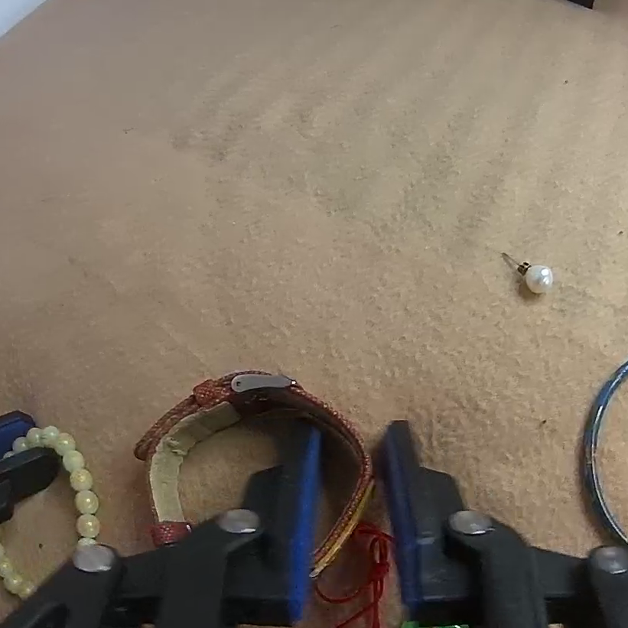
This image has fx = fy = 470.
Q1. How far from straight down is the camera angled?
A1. 27 degrees

